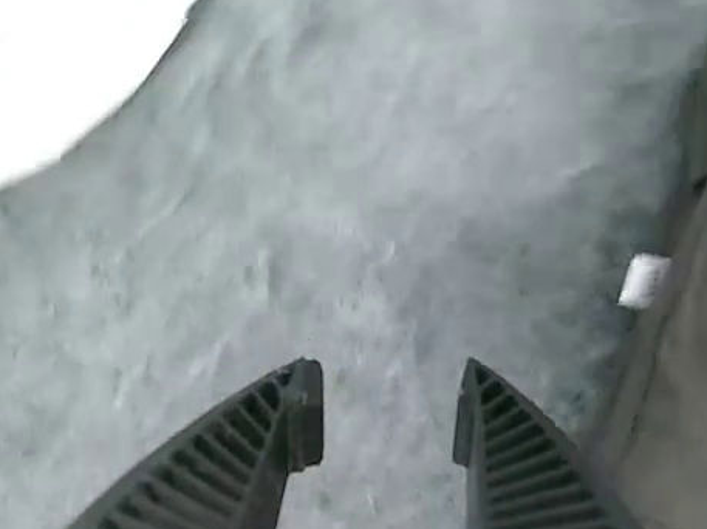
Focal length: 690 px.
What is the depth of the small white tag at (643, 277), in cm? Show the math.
Physical size ≈ 1.7 cm
Edge pixels: (628, 308), (654, 255)
Size in pixels = √((654 - 628)² + (308 - 255)²) = 59 px
Distance from the camera = focal length × physical size / size in pixels = 690 × 1.7 / 59 = 19.9 cm
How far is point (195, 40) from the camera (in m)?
0.194
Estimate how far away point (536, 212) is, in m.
0.206
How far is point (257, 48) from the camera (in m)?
0.195
